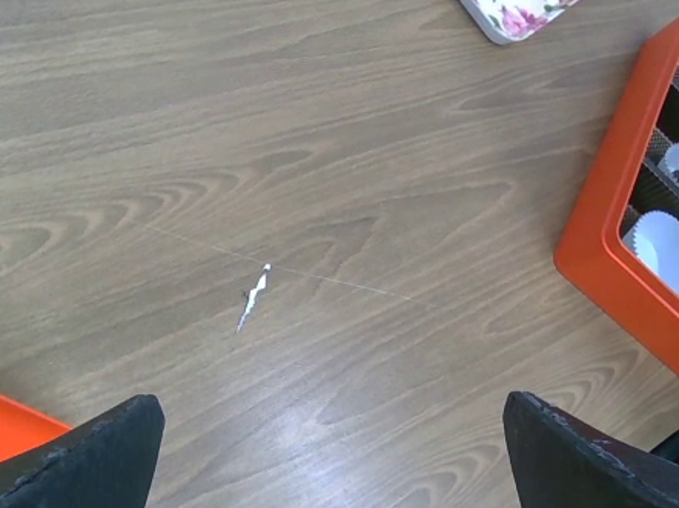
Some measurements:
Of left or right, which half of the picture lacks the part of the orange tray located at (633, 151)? left
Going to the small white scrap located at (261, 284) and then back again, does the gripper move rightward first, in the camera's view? no
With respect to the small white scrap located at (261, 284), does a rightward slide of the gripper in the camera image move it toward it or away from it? away from it
